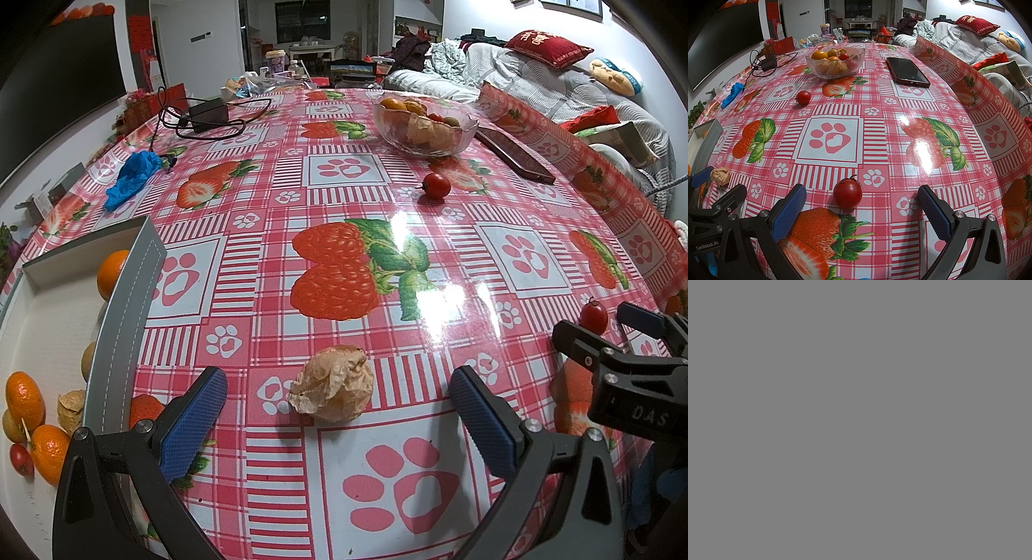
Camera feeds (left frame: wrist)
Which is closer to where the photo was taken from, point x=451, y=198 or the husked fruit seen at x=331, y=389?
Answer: The husked fruit seen at x=331, y=389
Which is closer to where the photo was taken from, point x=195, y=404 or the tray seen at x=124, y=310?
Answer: Point x=195, y=404
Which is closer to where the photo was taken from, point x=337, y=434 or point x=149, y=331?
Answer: Point x=337, y=434
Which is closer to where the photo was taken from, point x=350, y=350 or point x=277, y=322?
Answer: Point x=350, y=350
